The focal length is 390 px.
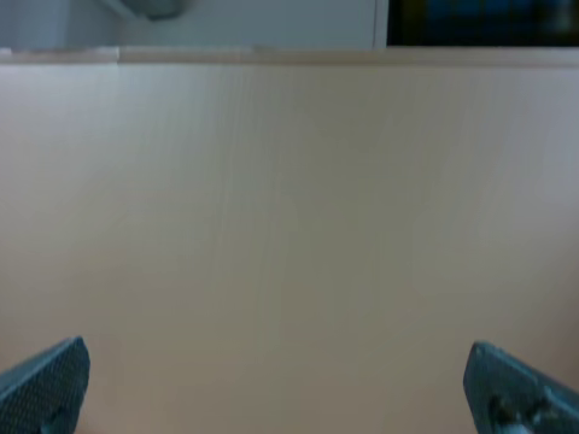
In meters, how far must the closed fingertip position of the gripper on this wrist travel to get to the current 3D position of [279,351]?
0.62

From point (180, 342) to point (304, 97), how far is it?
0.51 m

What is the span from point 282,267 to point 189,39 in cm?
158.5

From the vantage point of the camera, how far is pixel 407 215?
2.134ft

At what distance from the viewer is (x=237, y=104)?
2.365ft

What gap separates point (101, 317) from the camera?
0.76 metres

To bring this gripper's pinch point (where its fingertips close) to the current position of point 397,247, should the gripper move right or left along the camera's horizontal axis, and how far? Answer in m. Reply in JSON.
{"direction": "right", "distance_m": 0.181}

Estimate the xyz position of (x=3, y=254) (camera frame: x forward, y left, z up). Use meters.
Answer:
(0.815, 0.616, -0.082)

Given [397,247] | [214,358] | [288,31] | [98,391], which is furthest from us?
[288,31]

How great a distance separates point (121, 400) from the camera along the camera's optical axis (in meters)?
0.74

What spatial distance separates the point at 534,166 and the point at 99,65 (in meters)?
0.82

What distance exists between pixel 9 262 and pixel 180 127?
18.88 inches

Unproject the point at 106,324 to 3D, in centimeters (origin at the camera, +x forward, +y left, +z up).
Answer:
(75.6, 36.0, -21.3)

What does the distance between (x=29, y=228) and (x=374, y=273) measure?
2.327 ft

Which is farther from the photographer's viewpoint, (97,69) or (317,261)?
(97,69)

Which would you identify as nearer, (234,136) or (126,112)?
(234,136)

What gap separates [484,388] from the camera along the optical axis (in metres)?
0.09

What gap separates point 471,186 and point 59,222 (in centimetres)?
78.2

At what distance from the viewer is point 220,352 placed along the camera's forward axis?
706 millimetres

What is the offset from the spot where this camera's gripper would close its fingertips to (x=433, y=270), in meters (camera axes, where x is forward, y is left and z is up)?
(0.543, -0.236, -0.052)

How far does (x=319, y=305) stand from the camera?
2.208ft

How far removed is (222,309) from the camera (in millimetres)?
709

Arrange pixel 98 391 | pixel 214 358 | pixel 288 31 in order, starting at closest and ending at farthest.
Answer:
1. pixel 214 358
2. pixel 98 391
3. pixel 288 31

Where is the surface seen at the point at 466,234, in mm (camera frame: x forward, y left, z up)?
(631, -281, -28)

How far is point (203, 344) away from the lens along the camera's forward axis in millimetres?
714

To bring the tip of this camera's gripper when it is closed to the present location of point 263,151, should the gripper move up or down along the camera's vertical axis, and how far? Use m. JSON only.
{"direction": "up", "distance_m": 0.153}

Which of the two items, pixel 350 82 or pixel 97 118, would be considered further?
pixel 97 118
